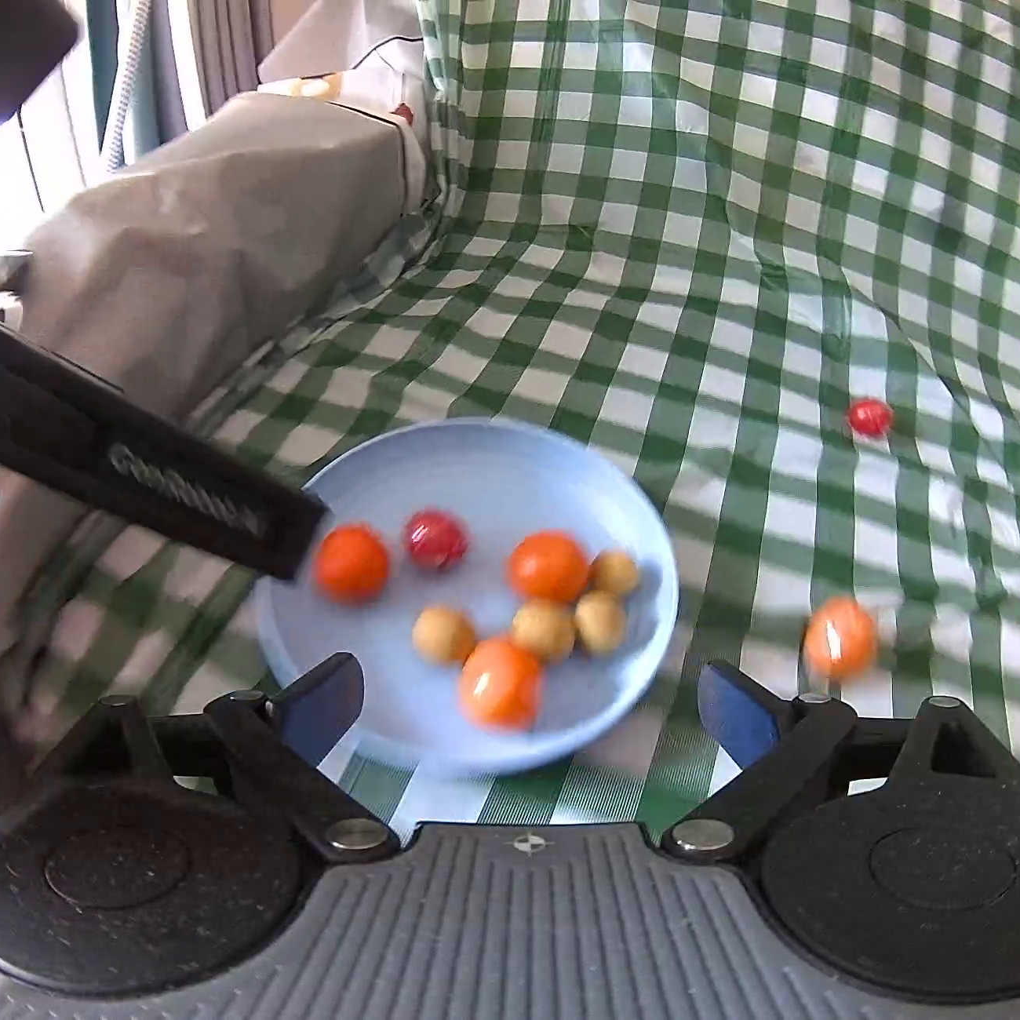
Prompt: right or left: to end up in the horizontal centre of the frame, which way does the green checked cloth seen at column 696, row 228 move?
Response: left

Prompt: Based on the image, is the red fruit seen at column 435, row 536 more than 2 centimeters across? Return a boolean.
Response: True

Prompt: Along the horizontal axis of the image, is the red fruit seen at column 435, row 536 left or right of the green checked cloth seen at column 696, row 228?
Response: left

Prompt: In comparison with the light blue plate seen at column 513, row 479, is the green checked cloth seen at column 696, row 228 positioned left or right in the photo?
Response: right

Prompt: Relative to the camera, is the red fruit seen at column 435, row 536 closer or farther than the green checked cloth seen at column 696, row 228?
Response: closer

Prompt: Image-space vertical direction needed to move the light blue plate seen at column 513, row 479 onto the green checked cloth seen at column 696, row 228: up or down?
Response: up

